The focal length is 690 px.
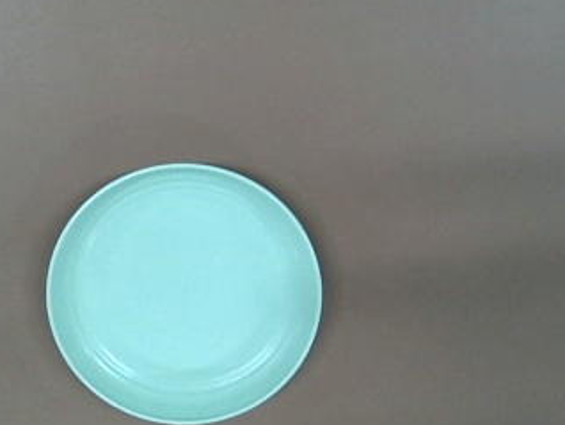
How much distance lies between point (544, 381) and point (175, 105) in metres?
0.355

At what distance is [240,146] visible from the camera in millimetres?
493

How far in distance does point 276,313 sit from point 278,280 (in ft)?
0.086

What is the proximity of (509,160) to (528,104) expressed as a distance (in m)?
0.042

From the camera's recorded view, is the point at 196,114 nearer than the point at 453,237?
Yes

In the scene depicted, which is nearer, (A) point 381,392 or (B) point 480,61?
(B) point 480,61

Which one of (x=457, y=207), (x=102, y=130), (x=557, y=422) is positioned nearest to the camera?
(x=102, y=130)

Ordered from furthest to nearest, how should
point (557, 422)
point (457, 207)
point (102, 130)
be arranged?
point (557, 422) > point (457, 207) > point (102, 130)

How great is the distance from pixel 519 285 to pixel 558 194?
73 millimetres

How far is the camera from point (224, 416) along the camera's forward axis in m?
0.513

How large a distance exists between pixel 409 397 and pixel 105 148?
0.302 metres

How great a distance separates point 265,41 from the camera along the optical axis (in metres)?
0.478

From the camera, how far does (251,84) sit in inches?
19.05

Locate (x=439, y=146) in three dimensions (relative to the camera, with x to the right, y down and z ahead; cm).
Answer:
(11.1, -4.7, 50.7)

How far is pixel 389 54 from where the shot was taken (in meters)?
0.489

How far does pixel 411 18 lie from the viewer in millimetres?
485

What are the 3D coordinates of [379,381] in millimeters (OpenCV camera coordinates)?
(74, 131, 544)

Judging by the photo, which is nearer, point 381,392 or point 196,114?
point 196,114

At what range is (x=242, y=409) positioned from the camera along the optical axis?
20.21 inches

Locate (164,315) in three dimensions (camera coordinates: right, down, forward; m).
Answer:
(-0.090, 0.078, 0.513)

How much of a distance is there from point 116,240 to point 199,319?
0.284 ft

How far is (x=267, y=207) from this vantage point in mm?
492

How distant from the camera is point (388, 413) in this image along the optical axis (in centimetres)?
55.1
